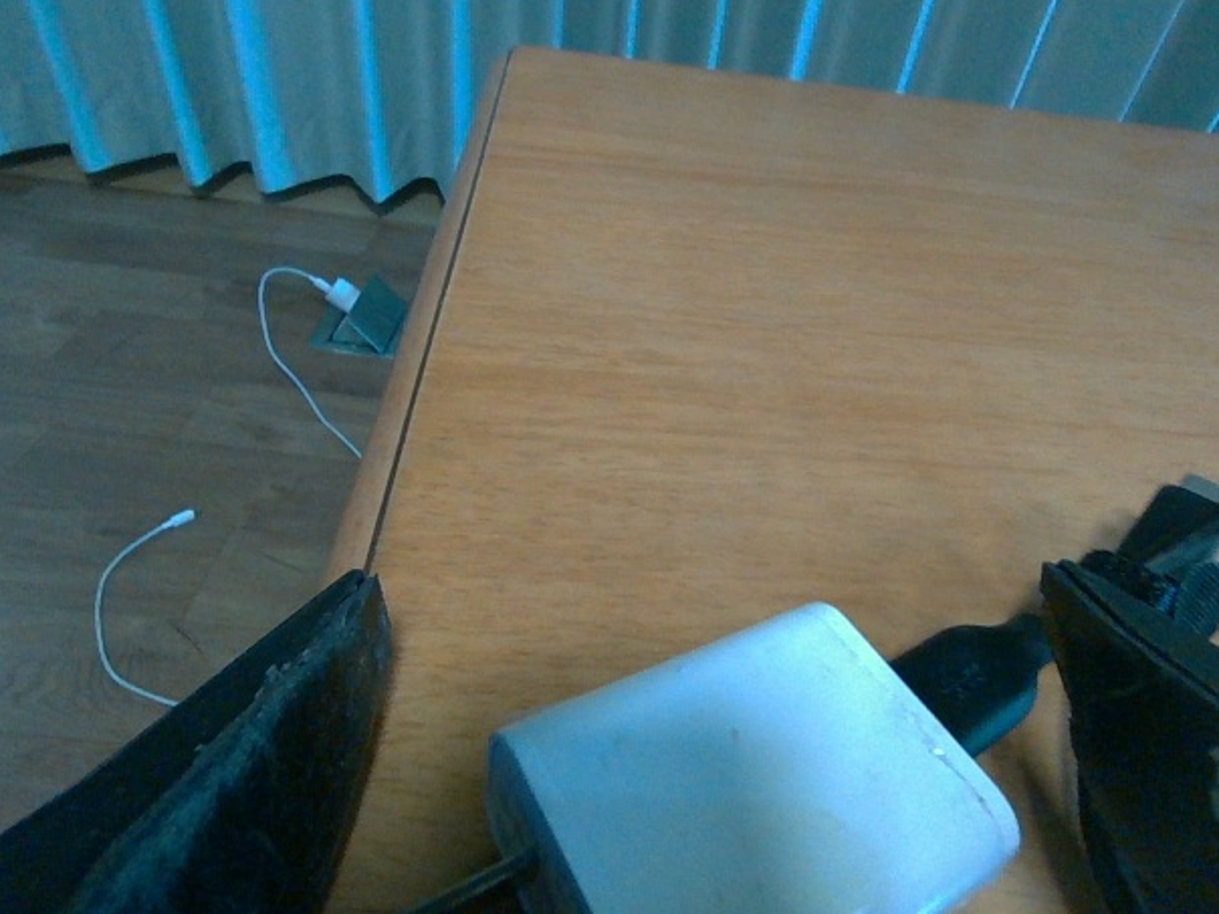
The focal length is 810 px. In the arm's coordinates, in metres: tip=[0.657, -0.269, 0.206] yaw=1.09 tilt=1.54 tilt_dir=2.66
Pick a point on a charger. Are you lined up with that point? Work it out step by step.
Charger: at (749, 781)
Where the gripper would land if lowered straight down: (695, 629)
Gap right in the image ~ 0.005 m
Gap up in the image ~ -0.021 m
Image right, in the arm's axes = (cos(yaw), sin(yaw)) = (cos(1.09), sin(1.09)) = (0.462, 0.887)
Image up, in the arm's axes = (-sin(yaw), cos(yaw)) = (-0.887, 0.462)
Move = gap right * image right + gap up * image up = 0.005 * (0.462, 0.887) + (-0.021) * (-0.887, 0.462) = (0.021, -0.005) m
Goal = tip + move = (0.657, -0.269) + (0.021, -0.005) = (0.678, -0.274) m
Distance to move = sqrt(0.021**2 + (-0.005)**2) = 0.022 m
Lined up (within 0.02 m)? 0.022 >= 0.02, so no
